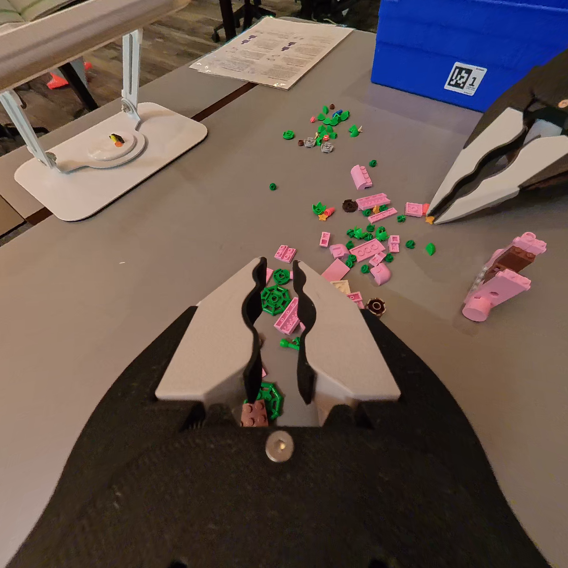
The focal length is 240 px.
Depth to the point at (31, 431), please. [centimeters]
17.4 cm
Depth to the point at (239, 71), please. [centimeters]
43.4 cm
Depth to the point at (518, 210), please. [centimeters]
25.1 cm
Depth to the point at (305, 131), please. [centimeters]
33.9 cm
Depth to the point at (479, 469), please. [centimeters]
5.0 cm
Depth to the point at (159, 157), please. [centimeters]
31.9 cm
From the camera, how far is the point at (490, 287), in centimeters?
17.9 cm
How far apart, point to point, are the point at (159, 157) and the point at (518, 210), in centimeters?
43.0 cm
